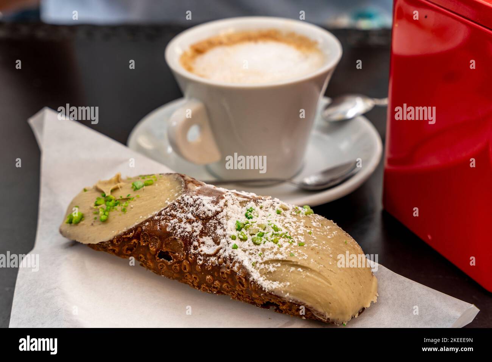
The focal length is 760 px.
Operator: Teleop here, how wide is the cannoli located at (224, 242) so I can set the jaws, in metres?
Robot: Around 0.04m.
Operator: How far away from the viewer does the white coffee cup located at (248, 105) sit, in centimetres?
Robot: Around 40cm.
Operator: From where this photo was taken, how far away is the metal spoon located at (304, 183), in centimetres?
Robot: Around 42cm.
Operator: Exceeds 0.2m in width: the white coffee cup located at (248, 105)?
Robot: Nope.
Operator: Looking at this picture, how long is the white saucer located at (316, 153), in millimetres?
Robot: Around 152mm.
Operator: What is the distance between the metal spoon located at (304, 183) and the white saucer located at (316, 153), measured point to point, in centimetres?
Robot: Around 5cm.
